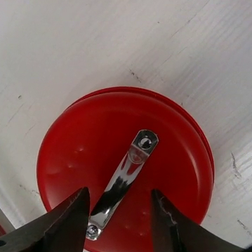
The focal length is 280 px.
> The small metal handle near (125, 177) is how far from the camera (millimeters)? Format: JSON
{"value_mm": 147}
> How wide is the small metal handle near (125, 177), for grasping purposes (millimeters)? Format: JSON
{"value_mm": 11}
